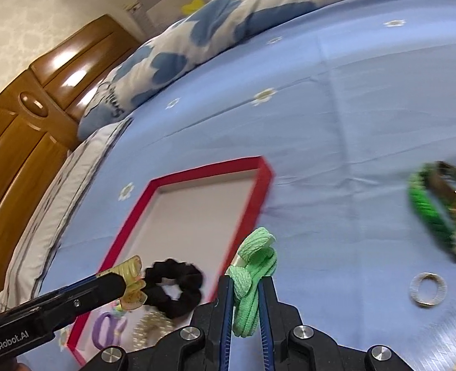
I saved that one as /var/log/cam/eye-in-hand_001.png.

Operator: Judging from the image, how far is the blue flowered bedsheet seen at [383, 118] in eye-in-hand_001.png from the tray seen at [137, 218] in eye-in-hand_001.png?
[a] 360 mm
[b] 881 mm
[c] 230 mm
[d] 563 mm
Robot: [a]
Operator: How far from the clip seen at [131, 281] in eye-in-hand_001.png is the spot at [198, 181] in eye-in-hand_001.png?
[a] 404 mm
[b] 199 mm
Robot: [b]
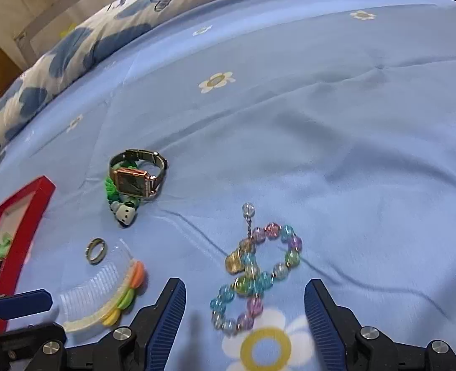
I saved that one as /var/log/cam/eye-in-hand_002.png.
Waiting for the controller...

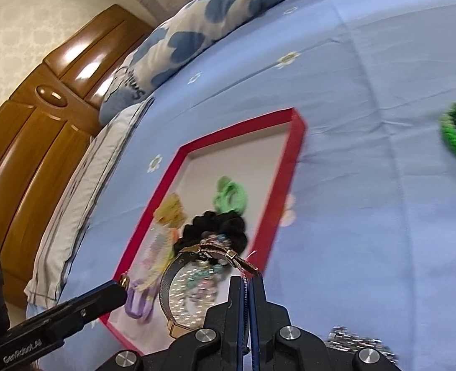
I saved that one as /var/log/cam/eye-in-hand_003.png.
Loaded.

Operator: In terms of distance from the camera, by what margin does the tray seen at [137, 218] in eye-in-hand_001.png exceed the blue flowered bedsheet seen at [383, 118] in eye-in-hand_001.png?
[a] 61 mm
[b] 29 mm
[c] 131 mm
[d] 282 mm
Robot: [c]
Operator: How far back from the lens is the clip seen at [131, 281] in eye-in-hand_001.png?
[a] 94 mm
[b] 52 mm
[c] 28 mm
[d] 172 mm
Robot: [d]
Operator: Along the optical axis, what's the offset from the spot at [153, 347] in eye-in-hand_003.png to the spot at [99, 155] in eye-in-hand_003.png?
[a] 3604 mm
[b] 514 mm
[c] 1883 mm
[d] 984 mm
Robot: [b]
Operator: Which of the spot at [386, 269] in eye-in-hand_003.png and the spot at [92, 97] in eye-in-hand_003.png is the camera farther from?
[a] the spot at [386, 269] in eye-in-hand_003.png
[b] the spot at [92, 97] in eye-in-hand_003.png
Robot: [b]
